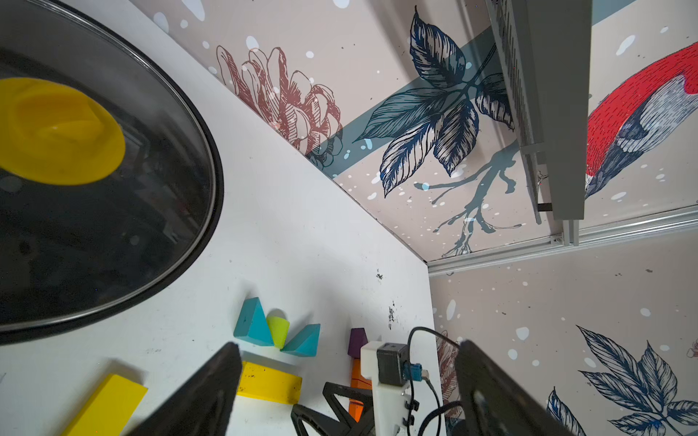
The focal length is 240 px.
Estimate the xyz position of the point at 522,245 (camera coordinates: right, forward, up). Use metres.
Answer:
(0.553, 0.775, -0.095)

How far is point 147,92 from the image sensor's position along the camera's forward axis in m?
0.18

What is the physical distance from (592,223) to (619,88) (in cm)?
42.6

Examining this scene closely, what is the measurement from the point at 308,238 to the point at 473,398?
1.214ft

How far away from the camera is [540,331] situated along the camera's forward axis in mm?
662

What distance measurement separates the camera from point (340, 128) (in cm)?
47.8

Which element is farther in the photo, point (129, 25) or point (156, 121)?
point (129, 25)

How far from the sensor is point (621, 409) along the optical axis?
0.52m

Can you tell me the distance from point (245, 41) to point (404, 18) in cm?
22.9

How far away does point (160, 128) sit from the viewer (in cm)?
19.0

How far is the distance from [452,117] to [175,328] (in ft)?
1.65

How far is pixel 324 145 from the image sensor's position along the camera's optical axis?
50.6cm

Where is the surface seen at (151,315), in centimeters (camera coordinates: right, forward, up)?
(-18.5, 23.1, -9.0)

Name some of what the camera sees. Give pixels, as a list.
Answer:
- dark lid (151, 226)

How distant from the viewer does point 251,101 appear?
0.43 m

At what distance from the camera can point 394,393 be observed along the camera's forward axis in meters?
0.25

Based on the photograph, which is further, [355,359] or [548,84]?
[355,359]

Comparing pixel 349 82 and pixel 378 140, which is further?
pixel 378 140
